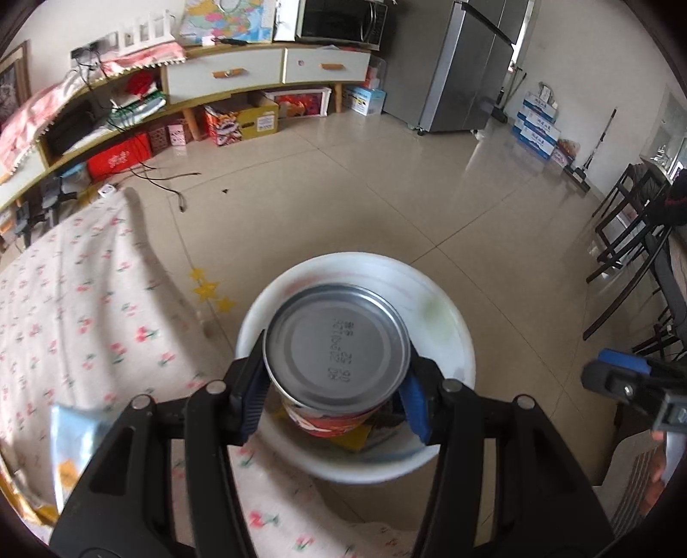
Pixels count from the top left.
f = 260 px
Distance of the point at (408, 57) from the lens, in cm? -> 99.9
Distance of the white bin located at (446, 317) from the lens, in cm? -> 21.9
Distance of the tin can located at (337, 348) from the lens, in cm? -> 8.9
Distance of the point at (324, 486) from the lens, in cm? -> 33.9
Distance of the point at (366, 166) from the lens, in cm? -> 93.3
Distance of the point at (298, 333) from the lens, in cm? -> 9.1
